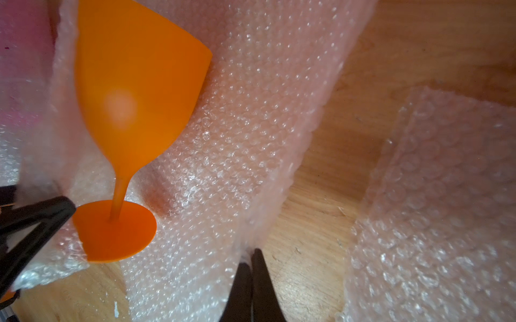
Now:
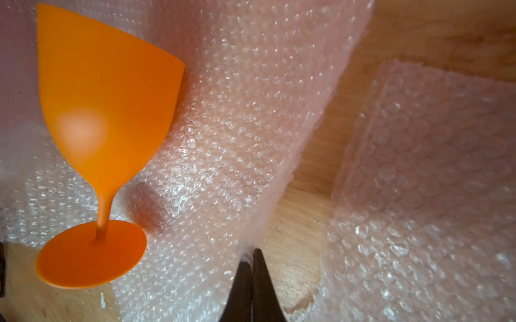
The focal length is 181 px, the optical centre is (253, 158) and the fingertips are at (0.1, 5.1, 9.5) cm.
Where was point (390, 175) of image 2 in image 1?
[419, 203]
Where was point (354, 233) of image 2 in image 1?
[379, 260]
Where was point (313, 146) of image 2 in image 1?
[336, 169]
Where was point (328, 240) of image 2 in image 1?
[352, 267]
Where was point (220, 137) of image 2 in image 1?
[234, 133]
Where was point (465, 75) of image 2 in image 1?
[501, 105]
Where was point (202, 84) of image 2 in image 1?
[223, 78]
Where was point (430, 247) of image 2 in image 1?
[462, 279]
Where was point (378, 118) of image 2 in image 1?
[407, 144]
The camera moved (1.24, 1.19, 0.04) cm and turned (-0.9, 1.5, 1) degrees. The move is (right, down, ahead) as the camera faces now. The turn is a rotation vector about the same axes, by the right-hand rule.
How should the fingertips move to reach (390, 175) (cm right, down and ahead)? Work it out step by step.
In image 1: (419, 203)
Lens distortion: small
With the camera's turn undone = (419, 203) rotated by (0.9, -1.5, -1) degrees = (411, 196)
Shift in x = 411 - 390 = 21 px
Pixels from centre = 411 - 253 = 158 px
Depth = (focal length × move right - pixels from centre × move ahead) / shift = (181 × 1.24 - 158 × 0.04) / 21 = (224.44 - 6.32) / 21 = 218.12 / 21 = 10.4 cm
Right of the camera = (x - centre x) × depth / focal length = (390 - 253) × 10.4 / 181 = 7.9 cm
Down from the camera = (y - centre y) × depth / focal length = (175 - 158) × 10.4 / 181 = 1.0 cm
From the fingertips = (right, down, depth) - fingertips = (7.9, 1.0, 10.4) - (0.1, 5.1, 9.5) = (7.8, -4.1, 0.9) cm
Is that point where the fingertips would close? no
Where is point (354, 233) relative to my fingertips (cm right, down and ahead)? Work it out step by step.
In image 1: (379, 260)
Lens distortion: small
With the camera's turn undone = (379, 260) rotated by (0.9, -1.5, -1) degrees = (373, 252)
Shift in x = 373 - 354 = 19 px
Pixels from centre = 373 - 253 = 120 px
Depth = (focal length × move right - pixels from centre × move ahead) / shift = (181 × 1.24 - 120 × 0.04) / 19 = (224.44 - 4.8) / 19 = 219.64 / 19 = 11.6 cm
Right of the camera ≈ 6.5 cm
Down from the camera ≈ 4.4 cm
From the fingertips = (right, down, depth) - fingertips = (6.5, 4.4, 11.6) - (0.1, 5.1, 9.5) = (6.4, -0.7, 2.1) cm
Is that point where the fingertips would close? no
